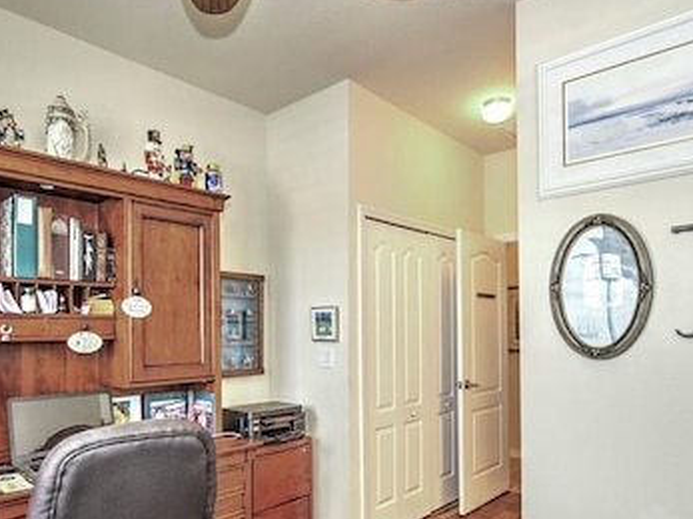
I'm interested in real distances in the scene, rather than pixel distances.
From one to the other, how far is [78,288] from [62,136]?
70 centimetres

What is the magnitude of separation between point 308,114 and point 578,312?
2.11 m

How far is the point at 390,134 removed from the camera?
355cm

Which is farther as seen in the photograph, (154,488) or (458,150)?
(458,150)

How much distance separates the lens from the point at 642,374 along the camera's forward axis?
6.46 feet

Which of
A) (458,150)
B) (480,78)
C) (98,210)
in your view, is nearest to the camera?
(98,210)

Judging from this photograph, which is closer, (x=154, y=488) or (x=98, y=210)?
(x=154, y=488)

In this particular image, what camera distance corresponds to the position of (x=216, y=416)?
2664mm

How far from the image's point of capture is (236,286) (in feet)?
10.7

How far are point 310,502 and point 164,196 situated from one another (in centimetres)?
194

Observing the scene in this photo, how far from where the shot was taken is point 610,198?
215 cm

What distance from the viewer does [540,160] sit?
7.79 feet

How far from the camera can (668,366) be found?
6.28ft

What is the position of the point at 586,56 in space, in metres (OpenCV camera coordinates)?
(1.02, -0.84, 2.28)

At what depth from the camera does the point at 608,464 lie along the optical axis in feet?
6.56

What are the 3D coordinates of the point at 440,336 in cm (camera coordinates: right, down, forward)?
(72, 61, 381)

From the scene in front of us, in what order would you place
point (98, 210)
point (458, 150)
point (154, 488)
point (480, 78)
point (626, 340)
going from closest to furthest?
point (154, 488) → point (626, 340) → point (98, 210) → point (480, 78) → point (458, 150)

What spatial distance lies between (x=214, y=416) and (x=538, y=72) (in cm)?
234

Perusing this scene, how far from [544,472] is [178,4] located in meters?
2.70

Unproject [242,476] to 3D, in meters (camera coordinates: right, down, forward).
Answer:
(-0.54, 1.14, 2.50)

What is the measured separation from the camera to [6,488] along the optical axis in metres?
1.77

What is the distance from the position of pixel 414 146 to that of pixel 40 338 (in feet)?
8.86

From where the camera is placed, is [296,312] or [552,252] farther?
[296,312]
